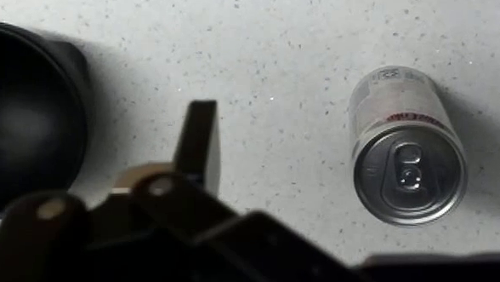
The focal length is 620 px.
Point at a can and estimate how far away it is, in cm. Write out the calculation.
Pixel: (409, 150)
Endpoints: (353, 149), (459, 141)
Size in the image = sqrt((459 - 353)^2 + (149 - 141)^2) = 106 px
Real size: about 5.0 cm
Depth = focal length * real size / size in the image = 620 * 5.0 / 106 = 29.2 cm
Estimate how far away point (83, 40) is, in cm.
41.4
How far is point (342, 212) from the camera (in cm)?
42.2
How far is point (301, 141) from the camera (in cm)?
41.4
